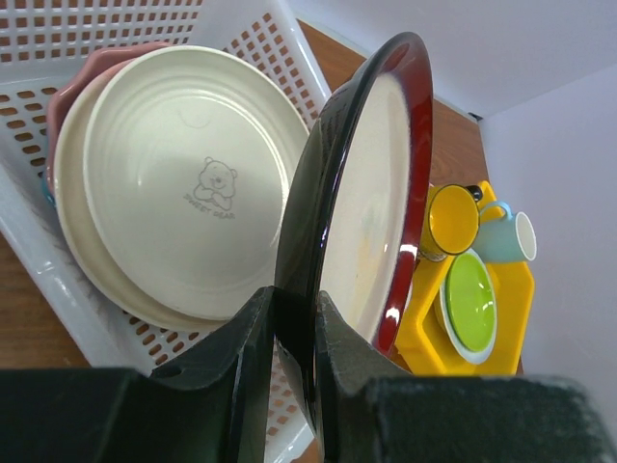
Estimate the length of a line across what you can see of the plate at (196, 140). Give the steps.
True span: about 18.3 cm
Opposite edges: (158, 300), (215, 50)
Span in pixels = sqrt((215 - 158)^2 + (300 - 50)^2) = 256 px
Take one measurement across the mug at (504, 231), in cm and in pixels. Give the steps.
True span: about 10.2 cm
Opposite edges: (504, 203), (504, 262)
Span in pixels = 262 - 203 = 59 px
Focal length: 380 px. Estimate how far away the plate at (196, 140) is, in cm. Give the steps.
Depth = focal length * true span / span in pixels = 380 * 18.3 / 256 = 27.2 cm
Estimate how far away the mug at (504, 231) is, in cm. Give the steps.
Depth = focal length * true span / span in pixels = 380 * 10.2 / 59 = 65.7 cm
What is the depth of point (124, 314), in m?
0.281
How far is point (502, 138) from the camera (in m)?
0.893
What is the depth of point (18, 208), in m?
0.170
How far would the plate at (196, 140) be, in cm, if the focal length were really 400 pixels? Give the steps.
Depth = focal length * true span / span in pixels = 400 * 18.3 / 256 = 28.6 cm
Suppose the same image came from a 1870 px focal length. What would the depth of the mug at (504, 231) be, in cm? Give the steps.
Depth = focal length * true span / span in pixels = 1870 * 10.2 / 59 = 323.3 cm
